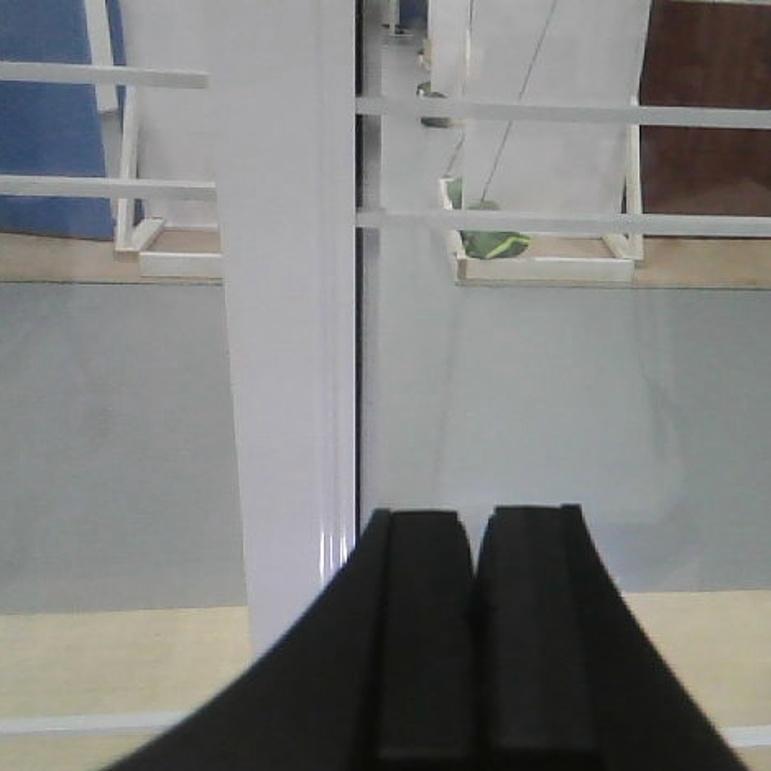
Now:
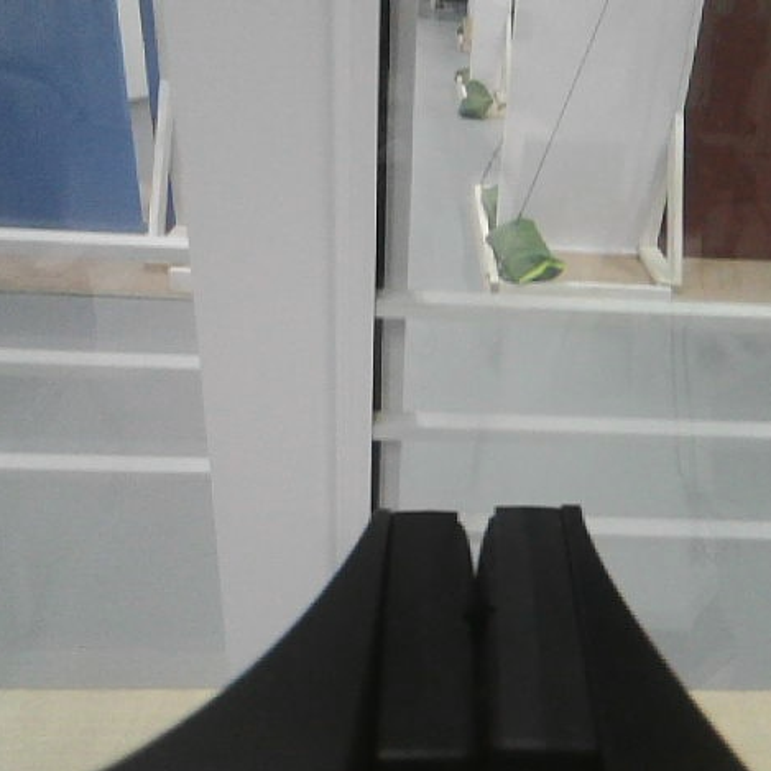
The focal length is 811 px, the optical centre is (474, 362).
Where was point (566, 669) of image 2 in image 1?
on the gripper
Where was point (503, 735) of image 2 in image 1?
on the gripper
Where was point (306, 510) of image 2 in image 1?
[301, 185]
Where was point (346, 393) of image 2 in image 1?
[334, 61]
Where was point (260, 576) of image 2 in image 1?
[261, 257]
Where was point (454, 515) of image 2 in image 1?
on the gripper
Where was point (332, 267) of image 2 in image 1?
out of view
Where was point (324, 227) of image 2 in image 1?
out of view
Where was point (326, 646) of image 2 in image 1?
on the gripper
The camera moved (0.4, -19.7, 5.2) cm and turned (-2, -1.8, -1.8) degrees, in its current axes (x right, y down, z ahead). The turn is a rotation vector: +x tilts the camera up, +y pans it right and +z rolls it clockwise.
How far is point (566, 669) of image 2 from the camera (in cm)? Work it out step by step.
Match in image 1: it moves with the camera, so can't triangulate
Depth ≈ 8.4 cm
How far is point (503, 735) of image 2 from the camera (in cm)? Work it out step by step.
Match in image 1: it moves with the camera, so can't triangulate
Depth ≈ 7.7 cm
